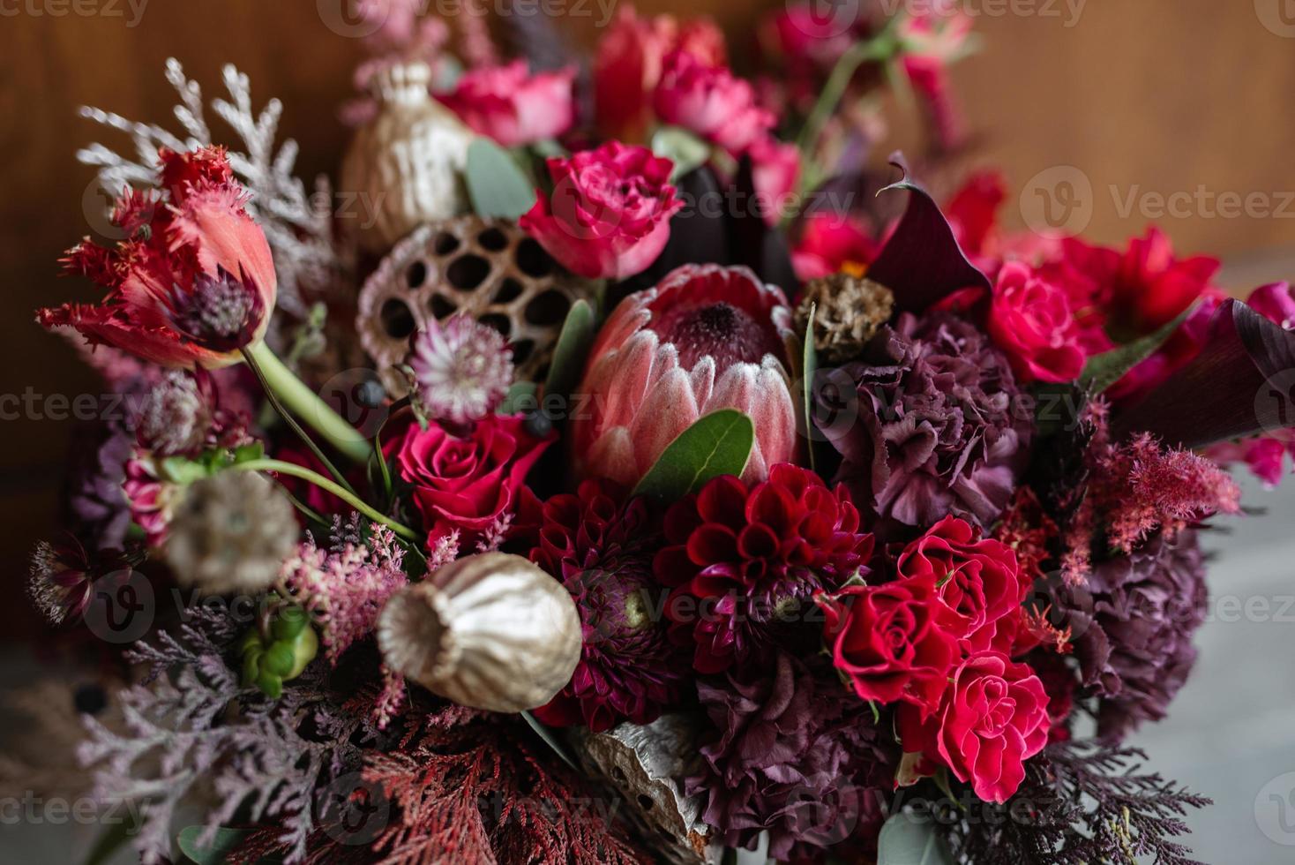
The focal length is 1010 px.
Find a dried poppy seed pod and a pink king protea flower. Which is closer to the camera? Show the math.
Dried poppy seed pod: at (484, 634), depth: about 24.2 cm
Pink king protea flower: at (685, 373), depth: about 29.4 cm
Compare the depths: 24.2 < 29.4
Answer: dried poppy seed pod
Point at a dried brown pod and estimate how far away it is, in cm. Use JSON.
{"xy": [470, 289], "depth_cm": 35.2}
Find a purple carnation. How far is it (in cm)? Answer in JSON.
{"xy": [931, 424], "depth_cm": 28.8}
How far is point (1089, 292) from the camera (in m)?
0.360
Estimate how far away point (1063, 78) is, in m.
0.521
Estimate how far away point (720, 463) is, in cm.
29.0
